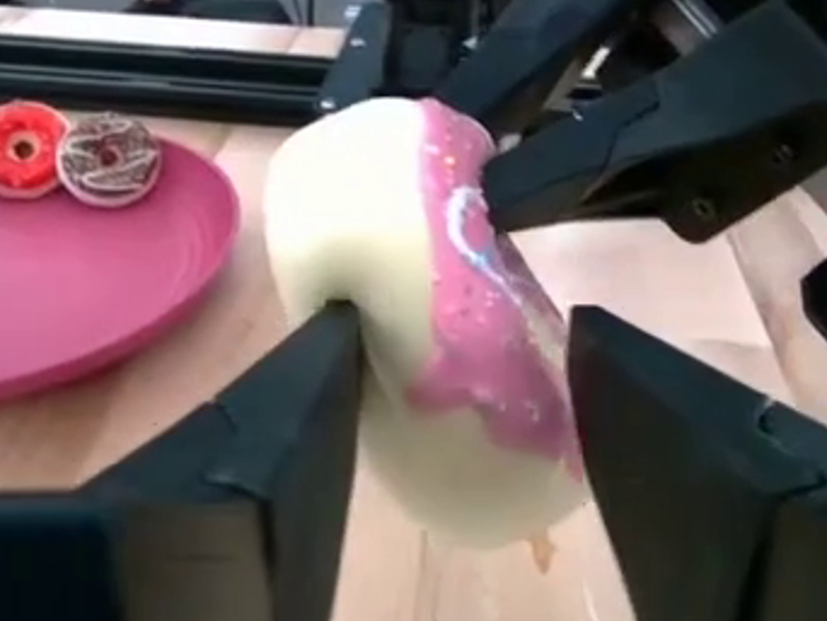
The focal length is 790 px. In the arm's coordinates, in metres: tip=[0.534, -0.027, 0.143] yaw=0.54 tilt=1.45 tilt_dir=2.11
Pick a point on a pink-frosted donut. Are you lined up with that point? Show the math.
Pink-frosted donut: at (380, 240)
Going straight down, the gripper lands at: (468, 347)
Offset right in the picture ~ -0.013 m
Offset up in the picture ~ 0.009 m
Picture right, in the arm's axes = (cos(yaw), sin(yaw)) = (cos(0.54), sin(0.54)) = (0.858, 0.514)
Picture up, in the arm's axes = (-sin(yaw), cos(yaw)) = (-0.514, 0.858)
Move = offset right * picture right + offset up * picture up = -0.013 * (0.858, 0.514) + 0.009 * (-0.514, 0.858) = (-0.016, 0.001) m
Goal = tip + move = (0.534, -0.027) + (-0.016, 0.001) = (0.518, -0.026) m
Distance to move = sqrt((-0.016)**2 + 0.001**2) = 0.016 m
Lined up (within 0.02 m)? 0.016 < 0.02, so yes
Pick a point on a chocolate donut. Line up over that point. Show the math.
Chocolate donut: at (107, 155)
Going straight down, the gripper lands at: (468, 347)
Offset right in the picture ~ -0.151 m
Offset up in the picture ~ 0.270 m
Picture right, in the arm's axes = (cos(yaw), sin(yaw)) = (cos(0.54), sin(0.54)) = (0.858, 0.514)
Picture up, in the arm's axes = (-sin(yaw), cos(yaw)) = (-0.514, 0.858)
Move = offset right * picture right + offset up * picture up = -0.151 * (0.858, 0.514) + 0.270 * (-0.514, 0.858) = (-0.268, 0.154) m
Goal = tip + move = (0.534, -0.027) + (-0.268, 0.154) = (0.266, 0.127) m
Distance to move = sqrt((-0.268)**2 + 0.154**2) = 0.309 m
Already lined up (within 0.02 m)? 0.309 >= 0.02, so no
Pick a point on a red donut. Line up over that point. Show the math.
Red donut: at (20, 131)
Going straight down, the gripper lands at: (468, 347)
Offset right in the picture ~ -0.197 m
Offset up in the picture ~ 0.280 m
Picture right, in the arm's axes = (cos(yaw), sin(yaw)) = (cos(0.54), sin(0.54)) = (0.858, 0.514)
Picture up, in the arm's axes = (-sin(yaw), cos(yaw)) = (-0.514, 0.858)
Move = offset right * picture right + offset up * picture up = -0.197 * (0.858, 0.514) + 0.280 * (-0.514, 0.858) = (-0.313, 0.139) m
Goal = tip + move = (0.534, -0.027) + (-0.313, 0.139) = (0.221, 0.112) m
Distance to move = sqrt((-0.313)**2 + 0.139**2) = 0.342 m
Already lined up (within 0.02 m)? 0.342 >= 0.02, so no
